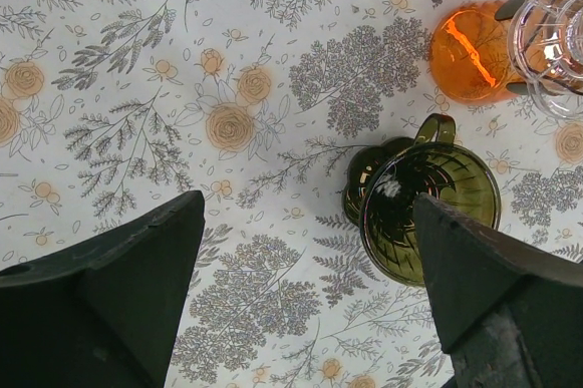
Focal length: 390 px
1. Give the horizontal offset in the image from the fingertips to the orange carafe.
Roughly 0.13 m right for the orange carafe.
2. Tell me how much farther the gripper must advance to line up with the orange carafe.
0.17 m from the fingertips.
